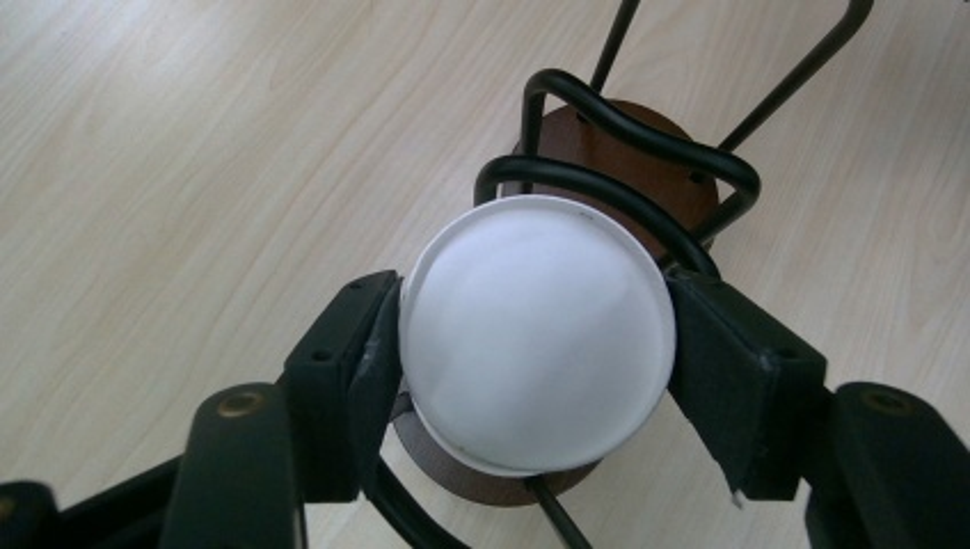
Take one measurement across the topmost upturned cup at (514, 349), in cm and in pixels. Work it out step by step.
Physical size: about 4.9 cm
Opposite edges: (402, 344), (674, 357)
Apparent size = sqrt((674 - 402)^2 + (357 - 344)^2) = 272 px
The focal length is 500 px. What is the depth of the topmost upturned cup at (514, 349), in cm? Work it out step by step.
Depth = focal length * physical size / apparent size = 500 * 4.9 / 272 = 9.0 cm
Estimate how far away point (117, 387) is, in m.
0.228
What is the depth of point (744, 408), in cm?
7.3
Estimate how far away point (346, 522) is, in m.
0.216
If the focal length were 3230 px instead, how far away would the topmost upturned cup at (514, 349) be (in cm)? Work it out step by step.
Depth = focal length * physical size / apparent size = 3230 * 4.9 / 272 = 58.2 cm
